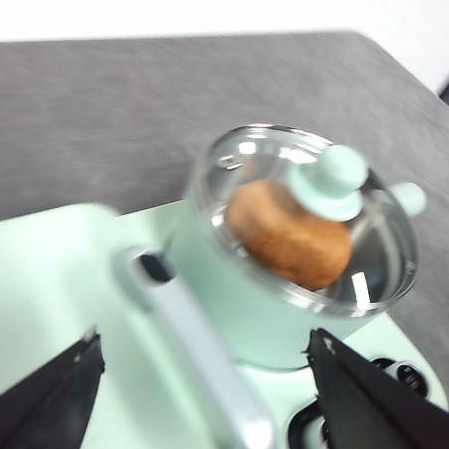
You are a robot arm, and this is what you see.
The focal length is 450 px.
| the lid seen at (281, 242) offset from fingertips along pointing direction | 17 cm. |
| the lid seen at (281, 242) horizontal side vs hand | Right. |
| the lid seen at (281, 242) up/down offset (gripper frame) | Down by 3 cm. |
